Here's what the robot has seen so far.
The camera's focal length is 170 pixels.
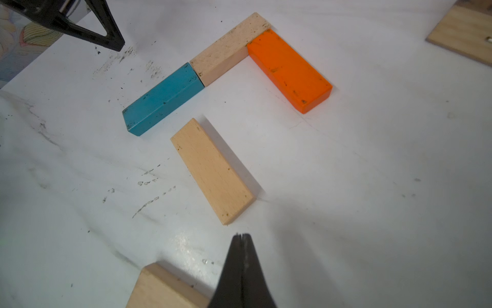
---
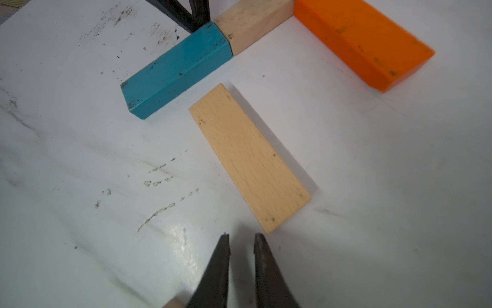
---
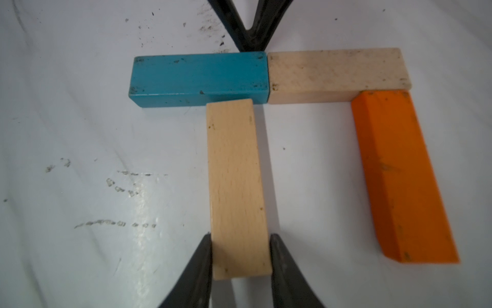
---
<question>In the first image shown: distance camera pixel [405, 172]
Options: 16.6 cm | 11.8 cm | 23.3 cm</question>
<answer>11.8 cm</answer>
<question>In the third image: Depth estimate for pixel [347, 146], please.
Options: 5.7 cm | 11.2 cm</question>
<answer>11.2 cm</answer>
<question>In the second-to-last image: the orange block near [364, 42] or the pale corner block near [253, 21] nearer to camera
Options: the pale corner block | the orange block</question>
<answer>the orange block</answer>
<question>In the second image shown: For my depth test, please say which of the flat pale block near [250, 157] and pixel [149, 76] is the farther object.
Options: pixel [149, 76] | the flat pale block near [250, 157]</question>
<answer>pixel [149, 76]</answer>
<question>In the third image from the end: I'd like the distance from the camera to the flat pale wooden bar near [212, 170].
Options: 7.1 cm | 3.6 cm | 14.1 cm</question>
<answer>14.1 cm</answer>
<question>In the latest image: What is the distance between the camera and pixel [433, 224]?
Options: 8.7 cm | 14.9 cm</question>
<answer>8.7 cm</answer>
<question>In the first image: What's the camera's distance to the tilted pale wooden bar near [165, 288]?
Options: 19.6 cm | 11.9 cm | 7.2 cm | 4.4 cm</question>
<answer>11.9 cm</answer>
